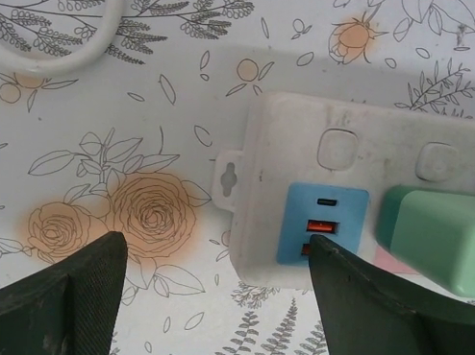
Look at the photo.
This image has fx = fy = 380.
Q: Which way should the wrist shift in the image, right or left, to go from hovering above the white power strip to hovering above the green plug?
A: right
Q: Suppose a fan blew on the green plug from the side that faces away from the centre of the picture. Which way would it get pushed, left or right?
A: left
